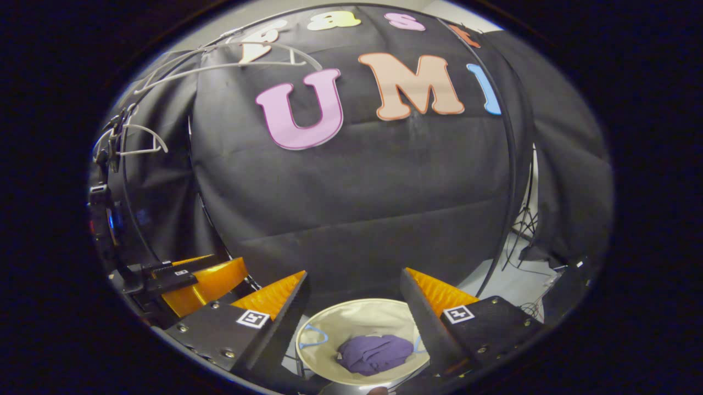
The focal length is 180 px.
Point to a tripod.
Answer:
(524,225)

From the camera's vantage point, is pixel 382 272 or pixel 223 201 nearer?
pixel 223 201

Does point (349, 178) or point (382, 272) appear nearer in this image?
point (349, 178)

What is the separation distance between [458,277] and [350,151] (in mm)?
836

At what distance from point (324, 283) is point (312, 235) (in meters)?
0.264

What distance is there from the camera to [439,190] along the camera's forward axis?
548mm

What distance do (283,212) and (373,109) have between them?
1.557 feet

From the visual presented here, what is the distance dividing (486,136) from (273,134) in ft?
2.542

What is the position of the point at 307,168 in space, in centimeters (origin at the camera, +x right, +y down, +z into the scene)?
(-14.1, -11.9, 52.7)

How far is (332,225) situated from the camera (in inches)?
22.71

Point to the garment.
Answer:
(375, 352)

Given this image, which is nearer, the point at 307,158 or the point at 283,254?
the point at 307,158

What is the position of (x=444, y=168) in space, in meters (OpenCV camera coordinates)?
(0.311, -0.127, 0.527)

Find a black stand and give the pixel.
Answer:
[101, 219]

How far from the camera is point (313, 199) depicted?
55.4 centimetres

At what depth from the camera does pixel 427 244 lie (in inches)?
23.99

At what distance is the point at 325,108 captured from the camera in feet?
1.539

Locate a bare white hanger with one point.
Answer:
[219, 60]

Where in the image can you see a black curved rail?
(513, 164)

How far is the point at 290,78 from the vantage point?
0.425m

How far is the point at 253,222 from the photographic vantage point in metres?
0.572

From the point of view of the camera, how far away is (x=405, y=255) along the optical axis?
24.40 inches
